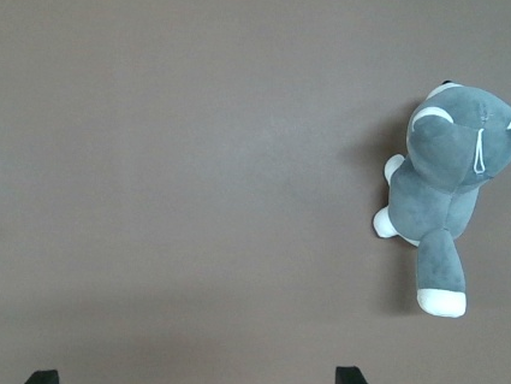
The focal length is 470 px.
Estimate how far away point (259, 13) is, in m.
0.631
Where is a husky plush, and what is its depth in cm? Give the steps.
Location: (450, 187)
Edges: (416, 259), (489, 93)
Span in pixels = sqrt((489 - 416)**2 + (259 - 93)**2) = 181 px
Actual span ~ 20.3 cm
Distance = focal length * actual span / span in pixels = 470 * 20.3 / 181 = 52.7 cm
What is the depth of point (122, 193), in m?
0.630
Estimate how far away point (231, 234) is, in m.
0.631
